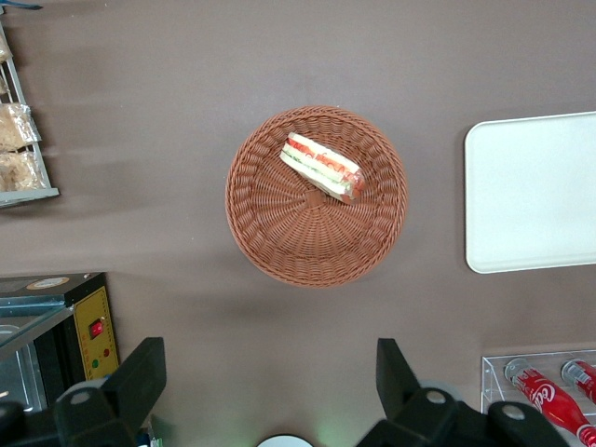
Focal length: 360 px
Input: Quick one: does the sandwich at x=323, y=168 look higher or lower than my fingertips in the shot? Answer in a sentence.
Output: The sandwich at x=323, y=168 is higher in the shot.
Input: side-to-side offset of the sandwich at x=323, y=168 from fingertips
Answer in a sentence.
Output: To line the gripper up with the sandwich at x=323, y=168, it needs to move 48 mm to the right.
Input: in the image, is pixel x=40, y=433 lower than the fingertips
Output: Yes.
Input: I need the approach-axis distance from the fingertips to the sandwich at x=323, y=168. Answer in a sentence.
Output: Measured along the approach axis, the fingertips are short of the sandwich at x=323, y=168 by 378 mm.
